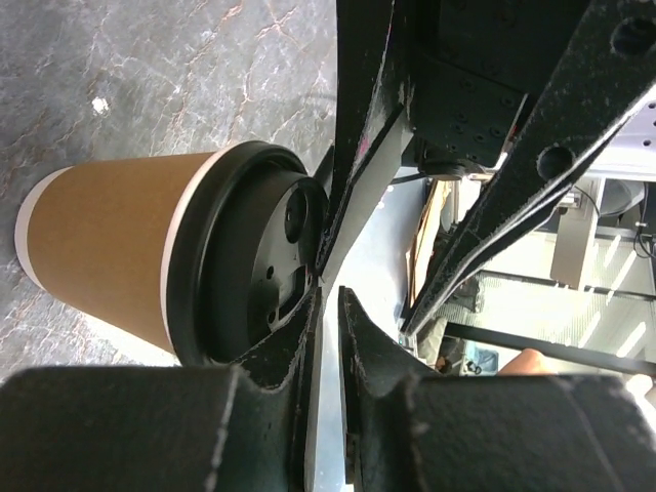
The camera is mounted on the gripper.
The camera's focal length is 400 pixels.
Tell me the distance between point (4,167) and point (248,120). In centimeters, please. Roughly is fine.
about 16 cm
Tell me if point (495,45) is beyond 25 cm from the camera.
no
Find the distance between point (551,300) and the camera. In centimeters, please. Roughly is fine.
about 403 cm
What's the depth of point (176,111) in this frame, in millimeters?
about 224 mm
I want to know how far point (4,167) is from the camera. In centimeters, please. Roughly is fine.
about 15 cm
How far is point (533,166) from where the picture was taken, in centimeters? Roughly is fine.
about 11 cm
